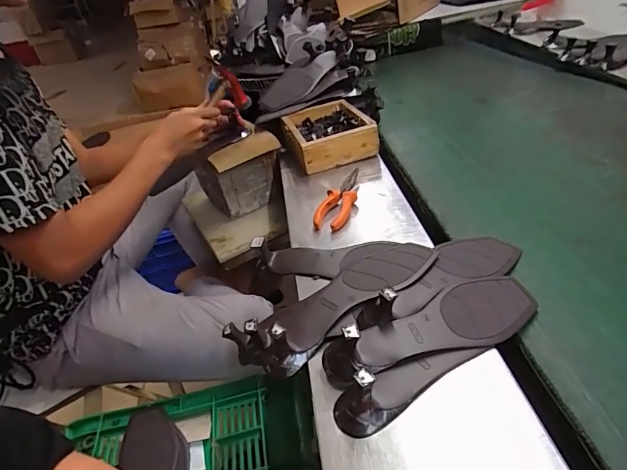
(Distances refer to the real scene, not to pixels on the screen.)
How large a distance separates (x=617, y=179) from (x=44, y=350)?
983mm

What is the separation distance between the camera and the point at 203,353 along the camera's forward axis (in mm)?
662

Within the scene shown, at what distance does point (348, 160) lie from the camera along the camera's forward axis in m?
0.79

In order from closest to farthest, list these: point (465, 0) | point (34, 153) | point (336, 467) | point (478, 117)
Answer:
point (336, 467) → point (34, 153) → point (478, 117) → point (465, 0)

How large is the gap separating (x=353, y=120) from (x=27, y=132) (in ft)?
1.79

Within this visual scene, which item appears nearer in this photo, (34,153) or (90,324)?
(34,153)

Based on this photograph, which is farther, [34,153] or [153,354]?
[153,354]

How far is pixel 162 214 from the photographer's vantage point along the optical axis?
3.383 ft

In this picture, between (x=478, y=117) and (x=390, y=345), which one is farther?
(x=478, y=117)

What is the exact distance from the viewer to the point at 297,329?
471 mm

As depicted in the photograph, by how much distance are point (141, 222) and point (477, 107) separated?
848 millimetres

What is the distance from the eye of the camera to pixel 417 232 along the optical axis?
59.8cm

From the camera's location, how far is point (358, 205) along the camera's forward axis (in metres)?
0.68

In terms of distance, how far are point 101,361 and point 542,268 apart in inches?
26.90

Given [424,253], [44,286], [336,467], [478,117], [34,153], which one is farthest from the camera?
[478,117]

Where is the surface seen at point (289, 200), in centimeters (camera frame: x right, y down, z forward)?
(-4.3, -6.3, 74.4)

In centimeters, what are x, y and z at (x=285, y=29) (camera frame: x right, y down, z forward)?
(-7.8, -57.0, 113.0)

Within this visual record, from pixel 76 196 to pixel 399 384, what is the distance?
2.093 ft

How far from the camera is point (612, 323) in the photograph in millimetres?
443

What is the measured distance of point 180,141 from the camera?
2.371 feet

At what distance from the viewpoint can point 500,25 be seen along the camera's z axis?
1384 mm

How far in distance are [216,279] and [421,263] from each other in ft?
1.73

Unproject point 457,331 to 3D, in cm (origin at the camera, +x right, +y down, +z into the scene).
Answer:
(15.4, 10.3, 43.5)
